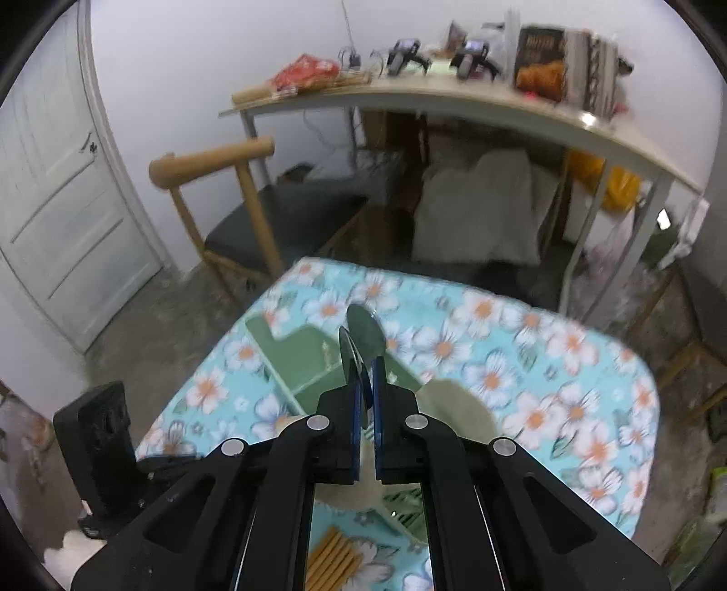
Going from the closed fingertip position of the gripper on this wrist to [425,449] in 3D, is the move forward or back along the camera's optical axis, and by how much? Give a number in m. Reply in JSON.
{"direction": "back", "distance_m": 0.061}

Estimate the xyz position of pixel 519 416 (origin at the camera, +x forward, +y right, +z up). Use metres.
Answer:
(0.238, 0.151, -0.119)

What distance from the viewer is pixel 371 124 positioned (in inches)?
46.50

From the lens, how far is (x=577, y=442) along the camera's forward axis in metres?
0.196

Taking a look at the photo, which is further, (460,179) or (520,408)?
(460,179)

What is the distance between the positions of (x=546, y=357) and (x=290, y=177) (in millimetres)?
1453

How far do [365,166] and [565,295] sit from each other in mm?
902

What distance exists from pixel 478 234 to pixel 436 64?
699mm

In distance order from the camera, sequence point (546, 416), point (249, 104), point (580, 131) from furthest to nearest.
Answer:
point (249, 104), point (580, 131), point (546, 416)

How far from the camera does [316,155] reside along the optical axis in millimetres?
1550

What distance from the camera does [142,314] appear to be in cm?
107.6

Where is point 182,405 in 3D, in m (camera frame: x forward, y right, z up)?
(0.274, -0.235, -0.133)

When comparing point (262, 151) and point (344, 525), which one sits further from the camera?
point (262, 151)

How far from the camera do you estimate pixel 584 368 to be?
0.247 meters

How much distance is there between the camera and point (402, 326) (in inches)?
12.94

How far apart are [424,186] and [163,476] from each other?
0.977m

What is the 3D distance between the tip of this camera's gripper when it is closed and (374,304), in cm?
22.9

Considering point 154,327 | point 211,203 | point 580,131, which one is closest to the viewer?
point 580,131

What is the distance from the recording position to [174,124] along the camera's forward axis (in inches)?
31.54

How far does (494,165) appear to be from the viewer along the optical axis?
0.901 metres

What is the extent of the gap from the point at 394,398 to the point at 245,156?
425 mm

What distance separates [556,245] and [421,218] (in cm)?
72.9

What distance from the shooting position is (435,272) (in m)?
1.105

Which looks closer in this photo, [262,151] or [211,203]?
[262,151]

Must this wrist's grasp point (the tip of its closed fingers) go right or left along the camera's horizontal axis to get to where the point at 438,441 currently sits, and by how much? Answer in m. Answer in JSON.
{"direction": "right", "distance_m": 0.018}

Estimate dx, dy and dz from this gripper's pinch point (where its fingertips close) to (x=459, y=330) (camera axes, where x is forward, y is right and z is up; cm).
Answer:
(18.0, 10.0, 0.0)

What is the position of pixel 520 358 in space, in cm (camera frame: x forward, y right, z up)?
(27.4, 16.5, -6.5)
